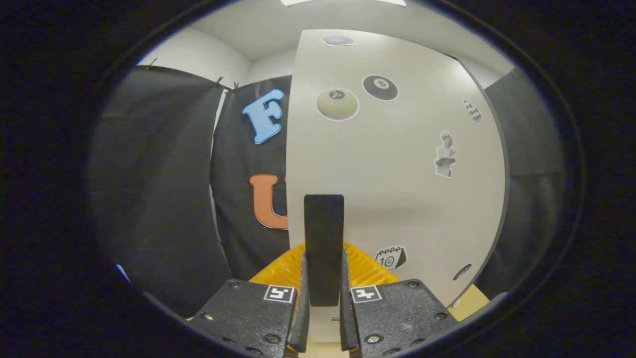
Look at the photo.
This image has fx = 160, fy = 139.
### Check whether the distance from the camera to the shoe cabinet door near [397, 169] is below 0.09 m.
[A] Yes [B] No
[B] No

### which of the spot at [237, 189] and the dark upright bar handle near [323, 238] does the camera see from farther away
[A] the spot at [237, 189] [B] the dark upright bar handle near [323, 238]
[A] the spot at [237, 189]

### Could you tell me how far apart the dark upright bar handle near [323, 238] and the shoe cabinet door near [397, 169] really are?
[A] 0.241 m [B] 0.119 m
[B] 0.119 m

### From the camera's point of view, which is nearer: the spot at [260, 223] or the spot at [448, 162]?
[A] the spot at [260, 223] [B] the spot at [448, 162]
[B] the spot at [448, 162]

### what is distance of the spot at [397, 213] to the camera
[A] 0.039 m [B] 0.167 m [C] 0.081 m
[B] 0.167 m

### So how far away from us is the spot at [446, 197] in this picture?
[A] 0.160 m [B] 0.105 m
[A] 0.160 m

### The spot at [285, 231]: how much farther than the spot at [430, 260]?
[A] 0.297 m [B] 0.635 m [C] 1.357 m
[B] 0.635 m

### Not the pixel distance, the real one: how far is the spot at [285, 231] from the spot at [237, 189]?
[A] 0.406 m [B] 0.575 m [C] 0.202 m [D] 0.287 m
[A] 0.406 m

